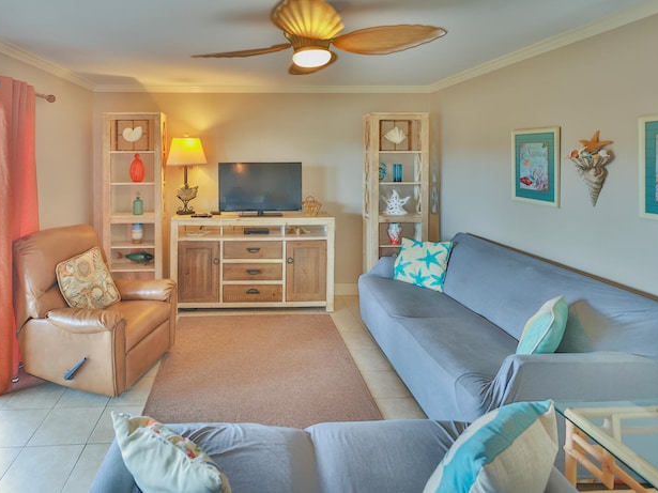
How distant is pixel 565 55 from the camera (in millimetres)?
3548

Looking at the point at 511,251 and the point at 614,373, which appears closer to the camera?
the point at 614,373

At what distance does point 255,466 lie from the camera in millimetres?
1760

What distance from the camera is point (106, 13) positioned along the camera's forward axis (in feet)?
10.1

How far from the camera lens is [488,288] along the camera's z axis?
371 centimetres

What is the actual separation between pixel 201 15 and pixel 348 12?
2.78ft

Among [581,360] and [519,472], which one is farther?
[581,360]

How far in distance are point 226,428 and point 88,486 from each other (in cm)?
89

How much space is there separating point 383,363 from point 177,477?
287cm

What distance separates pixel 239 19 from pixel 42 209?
247 cm

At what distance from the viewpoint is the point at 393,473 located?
1.76 metres

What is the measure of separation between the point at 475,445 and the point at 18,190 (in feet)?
11.4

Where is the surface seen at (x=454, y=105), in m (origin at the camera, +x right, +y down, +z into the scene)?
(1.26, -1.42, 5.45)

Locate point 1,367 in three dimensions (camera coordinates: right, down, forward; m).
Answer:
(-2.05, 0.76, 3.38)

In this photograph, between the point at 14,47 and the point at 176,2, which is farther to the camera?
the point at 14,47

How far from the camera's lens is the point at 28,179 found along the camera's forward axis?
12.4 feet

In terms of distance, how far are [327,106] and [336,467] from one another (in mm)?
4739

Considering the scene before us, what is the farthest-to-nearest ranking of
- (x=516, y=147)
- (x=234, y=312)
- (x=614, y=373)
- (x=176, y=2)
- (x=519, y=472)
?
(x=234, y=312) → (x=516, y=147) → (x=176, y=2) → (x=614, y=373) → (x=519, y=472)

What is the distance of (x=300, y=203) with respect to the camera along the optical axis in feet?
18.7

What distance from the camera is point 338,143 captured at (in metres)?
6.02

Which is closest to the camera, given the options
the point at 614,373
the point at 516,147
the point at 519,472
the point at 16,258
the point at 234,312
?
the point at 519,472

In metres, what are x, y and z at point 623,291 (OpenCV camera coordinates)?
(1.50, 0.23, 2.76)

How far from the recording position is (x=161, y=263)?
5.30 m
